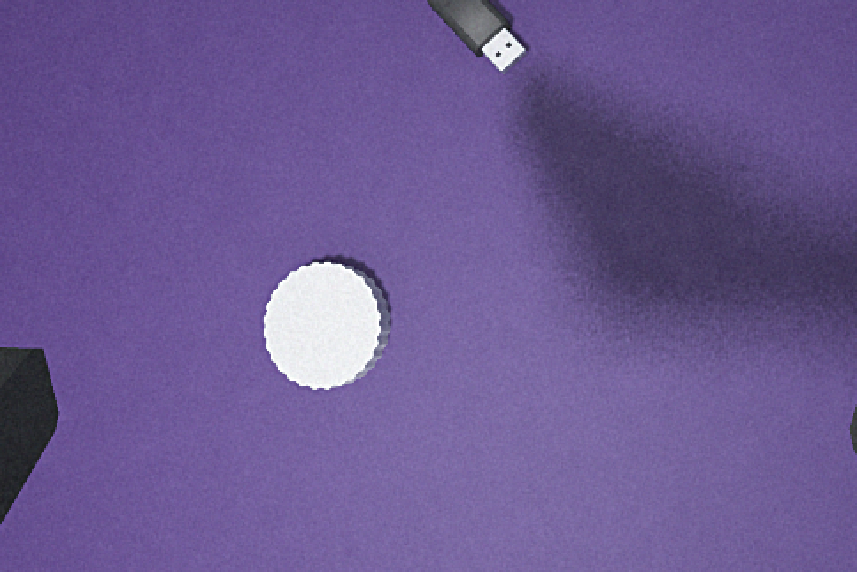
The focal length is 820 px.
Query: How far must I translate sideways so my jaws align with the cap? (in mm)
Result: 50 millimeters left
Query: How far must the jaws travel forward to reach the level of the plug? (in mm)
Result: around 223 millimeters
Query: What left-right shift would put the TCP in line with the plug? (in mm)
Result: 3 millimeters right
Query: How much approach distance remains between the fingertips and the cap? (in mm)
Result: around 168 millimeters
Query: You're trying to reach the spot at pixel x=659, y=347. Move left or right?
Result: right
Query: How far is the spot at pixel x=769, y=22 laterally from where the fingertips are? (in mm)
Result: 108 millimeters right
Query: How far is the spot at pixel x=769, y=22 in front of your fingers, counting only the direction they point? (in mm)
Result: around 209 millimeters
